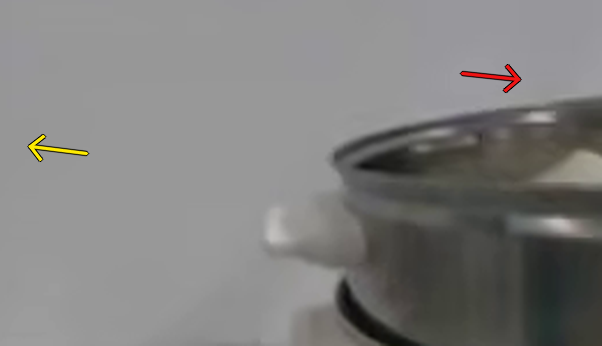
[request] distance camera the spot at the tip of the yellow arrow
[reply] approx. 67.4 cm
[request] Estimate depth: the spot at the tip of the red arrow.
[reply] approx. 70.1 cm
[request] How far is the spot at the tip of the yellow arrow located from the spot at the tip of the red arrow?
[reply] approx. 43.7 cm
